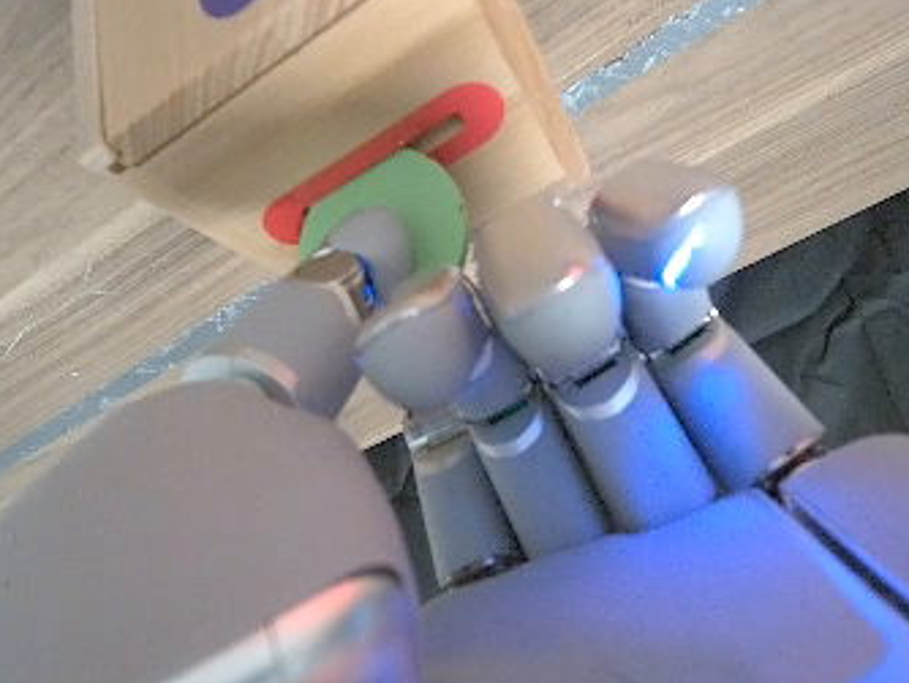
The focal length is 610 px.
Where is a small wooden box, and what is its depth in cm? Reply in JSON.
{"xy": [303, 31], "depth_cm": 11.1}
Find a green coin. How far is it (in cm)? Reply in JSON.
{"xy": [404, 183], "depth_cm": 13.2}
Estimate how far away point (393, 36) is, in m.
0.12
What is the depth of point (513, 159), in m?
0.15
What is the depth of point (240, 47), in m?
0.11
